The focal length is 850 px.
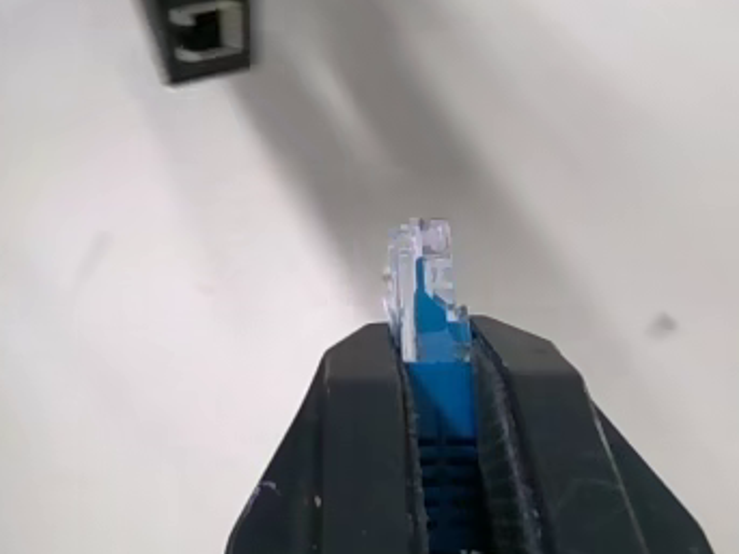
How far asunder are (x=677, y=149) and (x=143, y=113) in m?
0.155

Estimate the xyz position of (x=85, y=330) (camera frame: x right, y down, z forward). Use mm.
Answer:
(-74, 14, 217)

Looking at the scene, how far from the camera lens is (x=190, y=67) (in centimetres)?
17.1

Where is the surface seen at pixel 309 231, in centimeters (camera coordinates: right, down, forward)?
(-1.5, -1.1, 21.5)

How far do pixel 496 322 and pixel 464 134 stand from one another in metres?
0.131

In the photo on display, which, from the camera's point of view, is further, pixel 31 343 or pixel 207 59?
pixel 31 343

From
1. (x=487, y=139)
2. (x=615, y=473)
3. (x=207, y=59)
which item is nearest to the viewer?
(x=615, y=473)

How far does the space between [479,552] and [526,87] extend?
16.5 centimetres

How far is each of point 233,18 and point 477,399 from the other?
0.101 m

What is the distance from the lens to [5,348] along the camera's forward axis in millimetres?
223

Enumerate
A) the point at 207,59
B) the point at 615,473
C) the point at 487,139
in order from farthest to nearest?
the point at 487,139, the point at 207,59, the point at 615,473

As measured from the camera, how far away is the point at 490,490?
2.94 inches

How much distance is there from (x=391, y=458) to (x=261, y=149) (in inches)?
6.93

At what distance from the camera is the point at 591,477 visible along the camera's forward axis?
0.068 metres

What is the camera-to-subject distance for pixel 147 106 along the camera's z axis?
0.260 meters

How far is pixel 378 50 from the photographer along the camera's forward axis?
24.4cm

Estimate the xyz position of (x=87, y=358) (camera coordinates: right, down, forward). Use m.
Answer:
(-0.071, 0.021, 0.212)

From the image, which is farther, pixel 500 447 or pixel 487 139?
pixel 487 139

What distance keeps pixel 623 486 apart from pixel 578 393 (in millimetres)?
11

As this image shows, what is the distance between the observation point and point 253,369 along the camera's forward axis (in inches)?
7.72

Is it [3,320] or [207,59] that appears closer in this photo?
[207,59]

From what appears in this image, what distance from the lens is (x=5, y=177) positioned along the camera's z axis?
10.35 inches

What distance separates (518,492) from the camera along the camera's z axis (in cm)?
6.8
